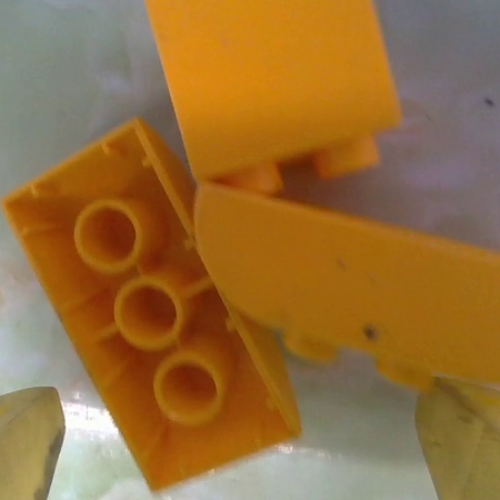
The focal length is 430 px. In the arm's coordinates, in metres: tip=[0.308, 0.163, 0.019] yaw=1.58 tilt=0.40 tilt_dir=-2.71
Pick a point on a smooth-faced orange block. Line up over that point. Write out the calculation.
Smooth-faced orange block: at (268, 61)
Going straight down, the gripper lands at: (239, 403)
Offset right in the picture ≈ 0.010 m
Offset up in the picture ≈ 0.064 m
Picture right, in the arm's axes = (cos(yaw), sin(yaw)) = (cos(1.58), sin(1.58)) = (-0.009, 1.000)
Picture up, in the arm's axes = (-sin(yaw), cos(yaw)) = (-1.000, -0.009)
Move = offset right × picture right + offset up × picture up = 0.010 × (-0.009, 1.000) + 0.064 × (-1.000, -0.009) = (-0.064, 0.009) m
Target = tip + move = (0.308, 0.163) + (-0.064, 0.009) = (0.244, 0.172) m
Length of the move = √((-0.064)² + 0.009²) = 0.065 m
Already lined up (within 0.02 m)? 0.065 ≥ 0.02, so no
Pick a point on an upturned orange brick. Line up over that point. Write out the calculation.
Upturned orange brick: at (150, 311)
Going straight down, the gripper lands at: (239, 403)
Offset right in the picture ≈ -0.016 m
Offset up in the picture ≈ 0.022 m
Picture right, in the arm's axes = (cos(yaw), sin(yaw)) = (cos(1.58), sin(1.58)) = (-0.009, 1.000)
Picture up, in the arm's axes = (-sin(yaw), cos(yaw)) = (-1.000, -0.009)
Move = offset right × picture right + offset up × picture up = -0.016 × (-0.009, 1.000) + 0.022 × (-1.000, -0.009) = (-0.022, -0.016) m
Target = tip + move = (0.308, 0.163) + (-0.022, -0.016) = (0.286, 0.147) m
Length of the move = √((-0.022)² + (-0.016)²) = 0.027 m
Already lined up (within 0.02 m)? 0.027 ≥ 0.02, so no
